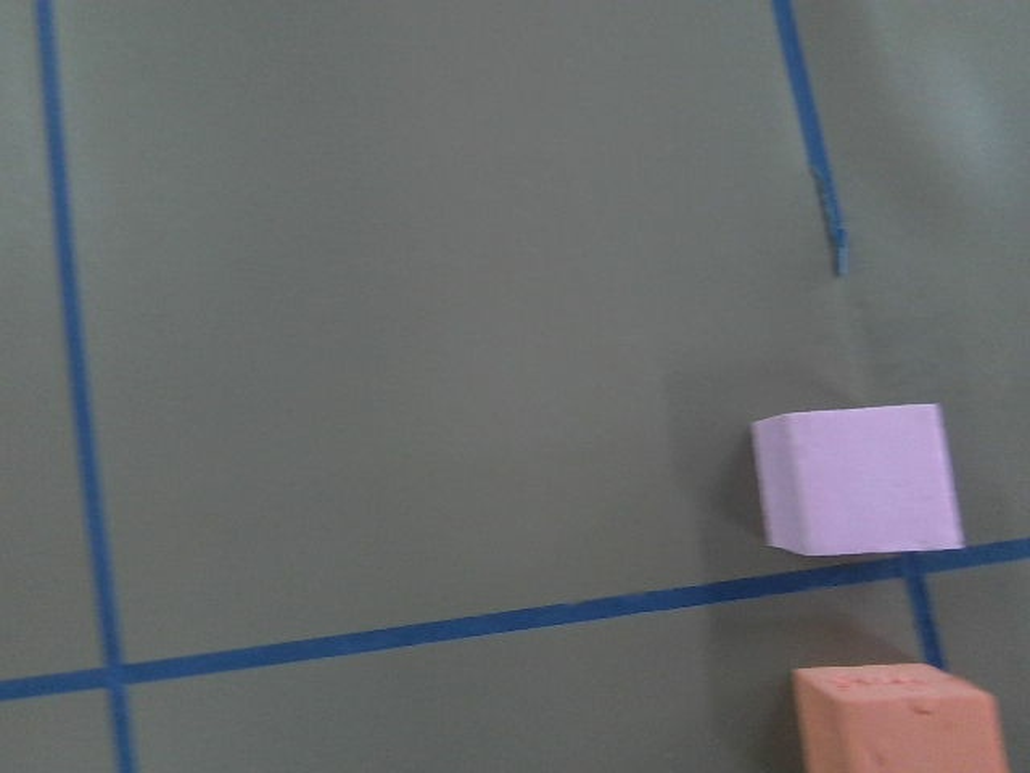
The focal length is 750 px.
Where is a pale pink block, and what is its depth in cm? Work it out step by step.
Position in the image: (853, 482)
Edges: (852, 410), (862, 551)
Size in pixels = √((862 - 852)² + (551 - 410)²) = 141 px
Actual size ≈ 5.7 cm
Depth = focal length × actual size / size in pixels = 750 × 5.7 / 141 = 30.3 cm
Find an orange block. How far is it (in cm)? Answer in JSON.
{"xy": [910, 717], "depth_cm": 29.2}
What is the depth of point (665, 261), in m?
0.370
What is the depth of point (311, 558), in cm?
35.7
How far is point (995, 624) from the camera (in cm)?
35.1
